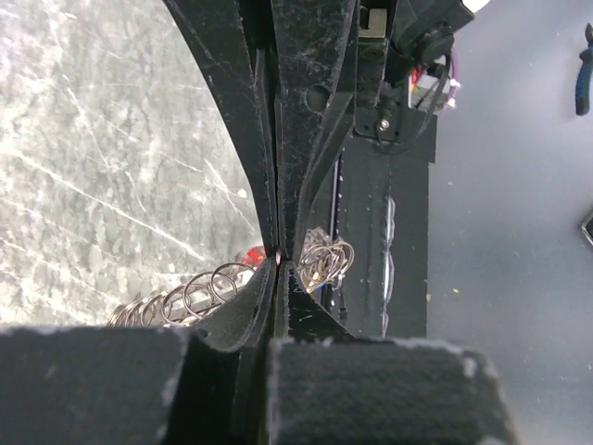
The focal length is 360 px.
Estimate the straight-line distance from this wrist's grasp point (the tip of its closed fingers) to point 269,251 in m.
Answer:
0.008

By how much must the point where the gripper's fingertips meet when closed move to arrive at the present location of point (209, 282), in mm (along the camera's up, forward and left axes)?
(-40, 218, 81)

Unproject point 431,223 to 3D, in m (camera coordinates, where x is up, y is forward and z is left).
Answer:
(0.001, 0.439, -0.165)

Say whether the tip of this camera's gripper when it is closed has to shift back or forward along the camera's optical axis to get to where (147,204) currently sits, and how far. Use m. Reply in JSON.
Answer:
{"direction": "forward", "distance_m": 0.223}

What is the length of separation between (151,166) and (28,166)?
115mm

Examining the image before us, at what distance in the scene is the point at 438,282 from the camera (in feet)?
1.407

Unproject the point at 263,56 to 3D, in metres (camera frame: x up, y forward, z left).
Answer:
(0.049, 0.106, 0.009)

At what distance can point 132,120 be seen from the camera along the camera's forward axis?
1.251ft

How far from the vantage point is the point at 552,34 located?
0.537m

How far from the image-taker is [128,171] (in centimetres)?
37.2

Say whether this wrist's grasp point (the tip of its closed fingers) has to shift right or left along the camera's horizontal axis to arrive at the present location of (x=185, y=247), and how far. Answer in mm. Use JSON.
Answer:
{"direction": "left", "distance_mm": 107}

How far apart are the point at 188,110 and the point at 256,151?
0.308 metres

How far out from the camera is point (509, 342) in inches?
17.30

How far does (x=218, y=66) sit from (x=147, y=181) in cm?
30.0

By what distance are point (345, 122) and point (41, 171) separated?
33.2 cm

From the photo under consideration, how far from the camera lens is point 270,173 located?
130mm

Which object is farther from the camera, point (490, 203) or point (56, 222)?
point (490, 203)

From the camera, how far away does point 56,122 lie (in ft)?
1.193

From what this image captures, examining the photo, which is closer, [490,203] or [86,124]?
[86,124]

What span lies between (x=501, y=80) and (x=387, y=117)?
0.200 m

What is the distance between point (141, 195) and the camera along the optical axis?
0.372 metres

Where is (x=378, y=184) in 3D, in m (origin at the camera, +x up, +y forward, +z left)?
(0.049, 0.431, -0.099)

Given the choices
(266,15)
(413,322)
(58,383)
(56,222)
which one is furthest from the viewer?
(413,322)

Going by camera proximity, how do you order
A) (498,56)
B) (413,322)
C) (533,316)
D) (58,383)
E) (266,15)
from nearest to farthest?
(58,383)
(266,15)
(413,322)
(533,316)
(498,56)

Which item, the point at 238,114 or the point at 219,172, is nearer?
the point at 238,114

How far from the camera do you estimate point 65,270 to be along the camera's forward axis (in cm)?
34.5

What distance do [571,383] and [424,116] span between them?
383mm
